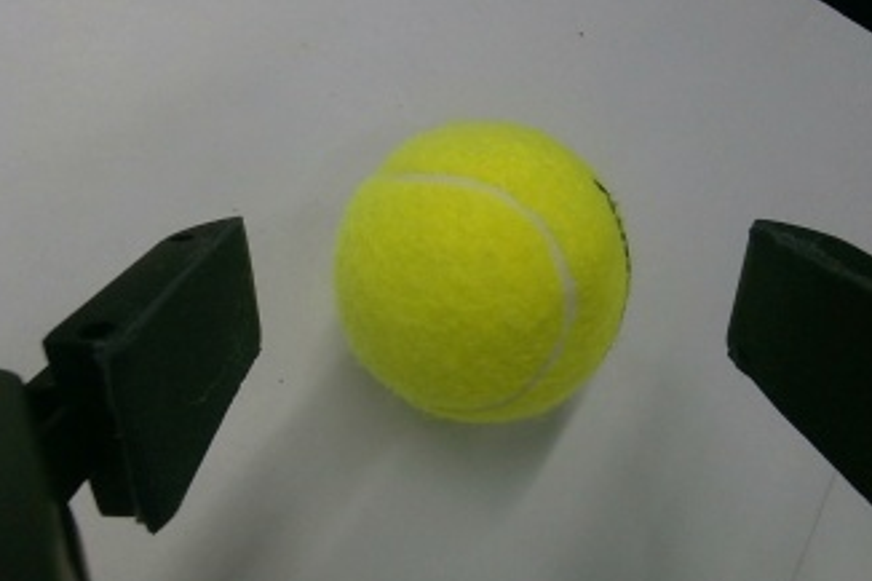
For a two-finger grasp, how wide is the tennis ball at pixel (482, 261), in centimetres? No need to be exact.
6 cm.
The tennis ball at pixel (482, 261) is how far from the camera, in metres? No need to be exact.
0.10 m.
